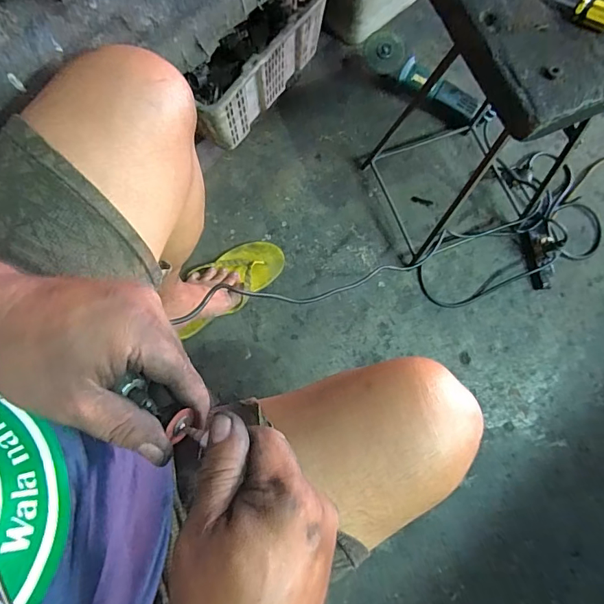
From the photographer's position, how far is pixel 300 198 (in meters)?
0.951

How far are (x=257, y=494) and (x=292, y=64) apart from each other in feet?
2.731

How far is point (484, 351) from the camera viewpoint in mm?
888

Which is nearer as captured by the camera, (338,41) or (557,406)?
(557,406)

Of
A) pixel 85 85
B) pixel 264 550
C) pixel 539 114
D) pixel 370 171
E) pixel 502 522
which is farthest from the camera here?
pixel 370 171

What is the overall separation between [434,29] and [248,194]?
1.983 feet

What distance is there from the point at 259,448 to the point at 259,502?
3.0cm

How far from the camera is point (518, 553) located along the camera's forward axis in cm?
82.5

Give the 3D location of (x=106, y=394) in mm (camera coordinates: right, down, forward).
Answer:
(-110, 51, 242)

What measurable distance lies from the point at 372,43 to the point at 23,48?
2.507 ft

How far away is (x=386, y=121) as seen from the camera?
994 mm

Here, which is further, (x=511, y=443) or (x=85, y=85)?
(x=511, y=443)

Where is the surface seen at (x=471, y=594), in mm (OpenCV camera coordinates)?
(312, 538, 811)

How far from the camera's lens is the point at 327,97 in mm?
1012

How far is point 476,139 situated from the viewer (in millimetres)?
970

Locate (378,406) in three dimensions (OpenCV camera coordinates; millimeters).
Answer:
(62, 85, 355)

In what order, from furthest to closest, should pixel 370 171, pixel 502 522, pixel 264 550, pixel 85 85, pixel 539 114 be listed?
pixel 370 171
pixel 502 522
pixel 539 114
pixel 85 85
pixel 264 550

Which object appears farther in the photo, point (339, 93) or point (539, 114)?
point (339, 93)

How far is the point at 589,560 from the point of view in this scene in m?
0.833

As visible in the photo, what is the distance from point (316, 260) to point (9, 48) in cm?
64.0

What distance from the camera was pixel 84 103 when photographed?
345mm

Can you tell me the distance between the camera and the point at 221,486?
0.222 meters

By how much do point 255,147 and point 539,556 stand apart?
3.319ft
